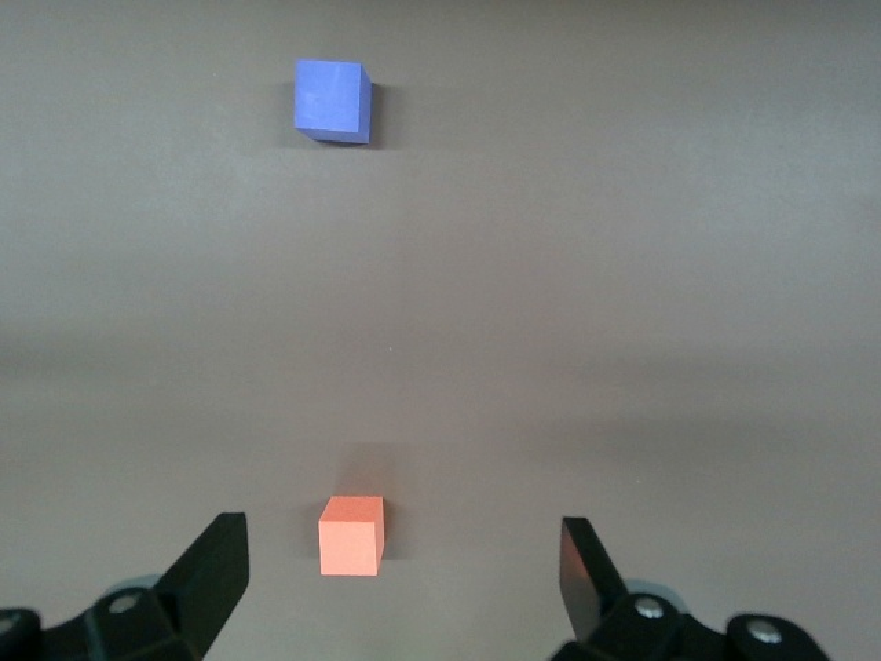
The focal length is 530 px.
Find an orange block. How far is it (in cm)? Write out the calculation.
Pixel: (351, 534)
Opposite edges: (351, 496), (351, 576)
Size in the image = 576 - 496 = 80 px
Actual size ≈ 8.3 cm
Depth = focal length × actual size / size in the image = 530 × 8.3 / 80 = 55.0 cm
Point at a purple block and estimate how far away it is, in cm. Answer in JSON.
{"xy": [332, 101], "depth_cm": 48.3}
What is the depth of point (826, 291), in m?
0.56
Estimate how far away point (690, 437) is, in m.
0.59
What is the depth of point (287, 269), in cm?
56.9
